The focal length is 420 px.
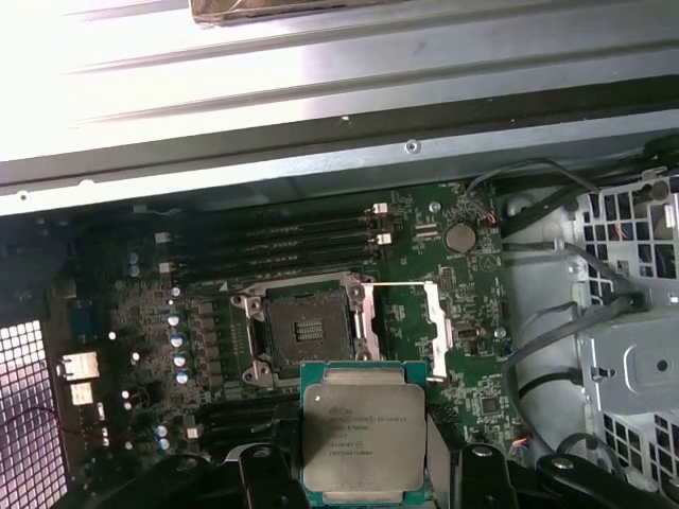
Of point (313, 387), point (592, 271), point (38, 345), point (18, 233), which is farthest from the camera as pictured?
point (592, 271)

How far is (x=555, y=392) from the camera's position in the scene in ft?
1.024

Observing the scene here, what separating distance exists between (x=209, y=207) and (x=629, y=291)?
0.276 meters

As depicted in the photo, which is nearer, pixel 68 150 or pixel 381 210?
pixel 381 210

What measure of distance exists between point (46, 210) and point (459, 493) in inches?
6.41

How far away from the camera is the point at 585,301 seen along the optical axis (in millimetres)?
310

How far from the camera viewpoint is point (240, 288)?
29.9 centimetres

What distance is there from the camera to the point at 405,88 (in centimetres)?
31.8

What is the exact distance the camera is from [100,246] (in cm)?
29.8

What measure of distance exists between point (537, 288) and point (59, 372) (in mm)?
339

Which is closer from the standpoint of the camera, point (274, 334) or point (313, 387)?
point (313, 387)

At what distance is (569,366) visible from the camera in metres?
0.312

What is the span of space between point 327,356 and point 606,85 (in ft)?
0.738

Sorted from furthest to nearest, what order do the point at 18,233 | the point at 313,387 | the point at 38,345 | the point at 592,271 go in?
1. the point at 592,271
2. the point at 38,345
3. the point at 18,233
4. the point at 313,387

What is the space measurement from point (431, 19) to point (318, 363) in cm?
28.6

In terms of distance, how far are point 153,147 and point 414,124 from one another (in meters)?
0.092

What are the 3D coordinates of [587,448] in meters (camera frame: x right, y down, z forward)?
(0.191, 0.145, 0.320)

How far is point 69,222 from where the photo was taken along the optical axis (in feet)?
0.820

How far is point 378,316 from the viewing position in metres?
0.301

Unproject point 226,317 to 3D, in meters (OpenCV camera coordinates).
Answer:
(-0.081, 0.041, 0.300)

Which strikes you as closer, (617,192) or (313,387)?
(313,387)

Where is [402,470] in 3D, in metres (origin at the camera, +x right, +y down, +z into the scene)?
(0.022, 0.072, 0.142)

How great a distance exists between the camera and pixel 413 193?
0.298m
